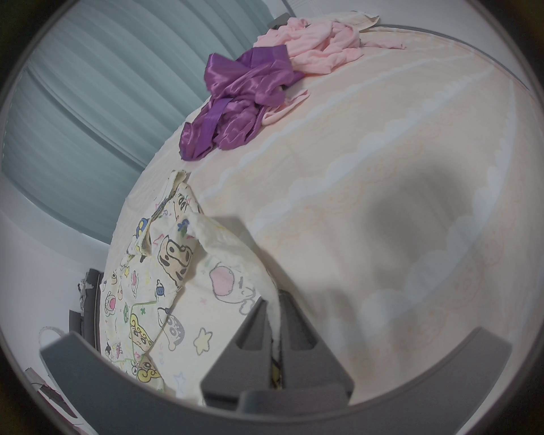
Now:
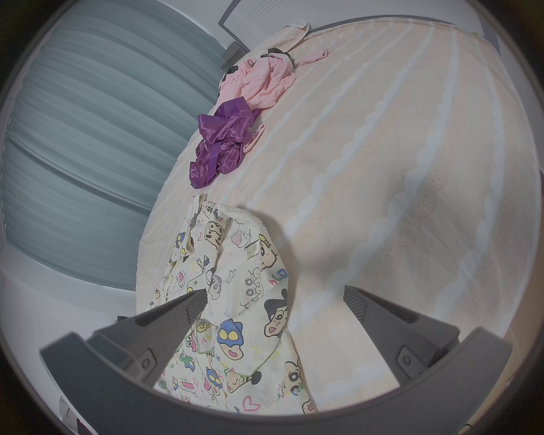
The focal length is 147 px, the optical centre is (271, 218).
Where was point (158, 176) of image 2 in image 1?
[162, 133]
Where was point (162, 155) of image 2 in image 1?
[172, 112]
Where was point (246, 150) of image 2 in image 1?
[267, 121]
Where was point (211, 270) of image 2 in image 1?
[164, 310]
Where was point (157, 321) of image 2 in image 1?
on the gripper
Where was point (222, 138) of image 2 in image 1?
[234, 91]
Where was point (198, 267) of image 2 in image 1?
[151, 288]
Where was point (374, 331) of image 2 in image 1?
on the gripper
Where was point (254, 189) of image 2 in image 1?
[264, 200]
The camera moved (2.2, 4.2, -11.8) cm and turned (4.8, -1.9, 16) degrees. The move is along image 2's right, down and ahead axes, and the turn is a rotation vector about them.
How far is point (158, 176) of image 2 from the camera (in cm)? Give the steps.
In image 1: (162, 133)
Lens distortion: too large to triangulate
Depth by eye ≈ 118.7 cm
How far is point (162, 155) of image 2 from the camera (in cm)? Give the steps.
In image 1: (172, 112)
Lens distortion: too large to triangulate
Depth by eye ≈ 111.6 cm
